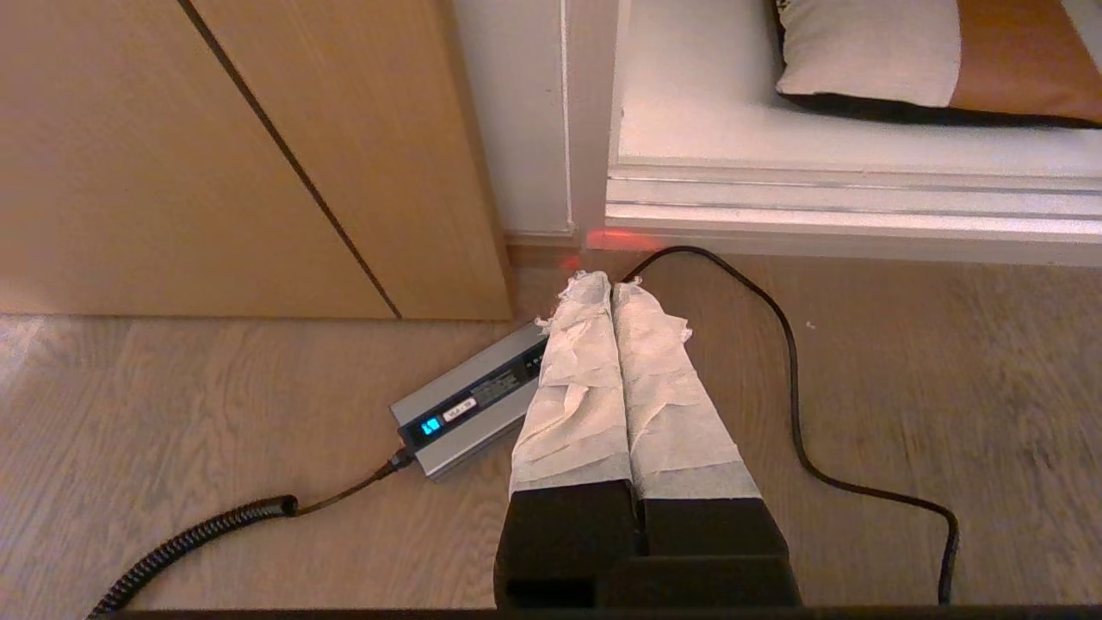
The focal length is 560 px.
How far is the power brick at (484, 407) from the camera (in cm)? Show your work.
Actual span ≈ 10.0 cm
Endpoints: (459, 365), (499, 432)
Span in pixels = √((499 − 459)² + (432 − 365)²) = 78 px
Distance = focal length × actual span ÷ span in pixels = 560 × 10.0 ÷ 78 = 71.8 cm
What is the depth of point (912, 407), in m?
0.726
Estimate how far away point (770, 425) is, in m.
0.724
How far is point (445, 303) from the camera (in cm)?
74.0
